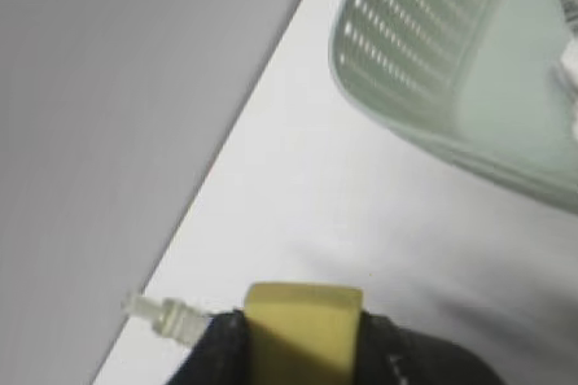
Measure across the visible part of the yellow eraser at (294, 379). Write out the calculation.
Real size ≈ 1.7 cm
Endpoints: (252, 377), (352, 382)
Size in pixels = √((352 − 252)² + (382 − 377)²) = 100 px
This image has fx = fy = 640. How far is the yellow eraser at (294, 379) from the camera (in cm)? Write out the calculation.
Depth = focal length × real size ÷ size in pixels = 640 × 1.7 ÷ 100 = 10.9 cm
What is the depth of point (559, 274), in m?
0.25
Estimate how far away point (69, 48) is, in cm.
26.2
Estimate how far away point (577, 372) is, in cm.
23.8
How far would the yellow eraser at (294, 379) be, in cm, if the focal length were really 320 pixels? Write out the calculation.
Depth = focal length × real size ÷ size in pixels = 320 × 1.7 ÷ 100 = 5.4 cm
